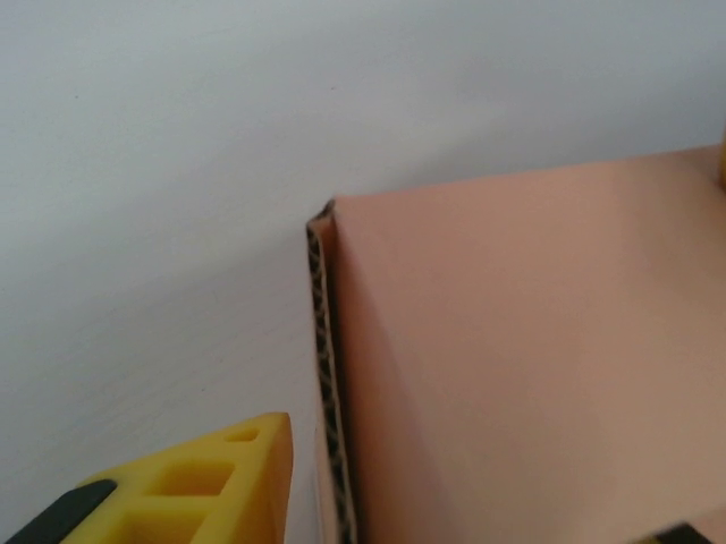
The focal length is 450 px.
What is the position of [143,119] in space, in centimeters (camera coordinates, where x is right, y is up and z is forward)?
(-9.1, 6.4, 18.5)

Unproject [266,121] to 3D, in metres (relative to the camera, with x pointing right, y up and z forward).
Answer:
(-0.040, 0.065, 0.193)

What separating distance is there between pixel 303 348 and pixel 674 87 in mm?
249

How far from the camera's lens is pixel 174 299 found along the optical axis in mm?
146

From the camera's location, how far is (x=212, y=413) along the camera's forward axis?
129mm

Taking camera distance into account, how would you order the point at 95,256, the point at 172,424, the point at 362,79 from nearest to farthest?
the point at 172,424, the point at 95,256, the point at 362,79

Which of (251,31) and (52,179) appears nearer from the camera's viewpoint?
(52,179)

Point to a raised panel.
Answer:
(522, 374)

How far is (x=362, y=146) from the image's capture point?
19.2 centimetres

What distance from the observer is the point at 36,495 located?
0.114 m

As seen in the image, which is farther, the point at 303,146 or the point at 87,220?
the point at 303,146

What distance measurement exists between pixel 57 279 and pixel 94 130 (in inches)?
2.73

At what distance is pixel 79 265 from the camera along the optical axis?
0.485 ft

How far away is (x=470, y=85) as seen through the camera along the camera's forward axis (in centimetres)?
22.2

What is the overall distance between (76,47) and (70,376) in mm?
161

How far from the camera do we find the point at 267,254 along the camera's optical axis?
159 mm

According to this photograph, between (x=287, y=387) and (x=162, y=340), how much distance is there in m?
0.042

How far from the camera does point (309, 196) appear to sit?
0.571 feet
